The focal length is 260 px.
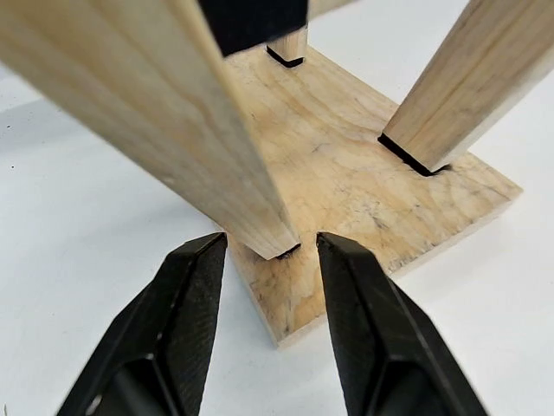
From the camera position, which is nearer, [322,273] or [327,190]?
[322,273]

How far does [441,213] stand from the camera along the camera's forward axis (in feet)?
0.44

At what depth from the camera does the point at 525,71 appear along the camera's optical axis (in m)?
0.09

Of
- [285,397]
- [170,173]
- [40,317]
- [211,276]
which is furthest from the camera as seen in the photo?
[40,317]

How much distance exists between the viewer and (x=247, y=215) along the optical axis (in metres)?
0.08

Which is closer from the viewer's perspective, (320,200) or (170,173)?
(170,173)

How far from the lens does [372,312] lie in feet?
0.19

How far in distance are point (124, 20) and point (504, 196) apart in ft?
0.55

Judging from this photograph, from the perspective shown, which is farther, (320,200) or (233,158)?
(320,200)

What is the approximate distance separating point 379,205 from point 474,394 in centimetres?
9.9

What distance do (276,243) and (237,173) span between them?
5.2 centimetres

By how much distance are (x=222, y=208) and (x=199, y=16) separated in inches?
1.55

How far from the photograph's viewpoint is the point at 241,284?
0.15 m

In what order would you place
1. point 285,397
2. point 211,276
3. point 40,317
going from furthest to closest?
1. point 40,317
2. point 285,397
3. point 211,276

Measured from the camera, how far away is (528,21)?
84 millimetres

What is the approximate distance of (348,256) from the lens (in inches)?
2.81

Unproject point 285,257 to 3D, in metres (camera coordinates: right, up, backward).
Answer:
(0.006, -0.016, -0.128)

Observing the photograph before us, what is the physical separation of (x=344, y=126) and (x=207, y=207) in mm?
139

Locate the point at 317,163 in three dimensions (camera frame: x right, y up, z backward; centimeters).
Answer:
(2.6, 3.7, -15.9)

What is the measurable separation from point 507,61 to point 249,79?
0.17 m

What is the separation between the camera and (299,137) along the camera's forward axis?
0.17 metres

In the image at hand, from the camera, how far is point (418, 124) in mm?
134

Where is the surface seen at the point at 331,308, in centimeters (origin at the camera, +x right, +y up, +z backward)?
(1.8, -2.6, -8.2)
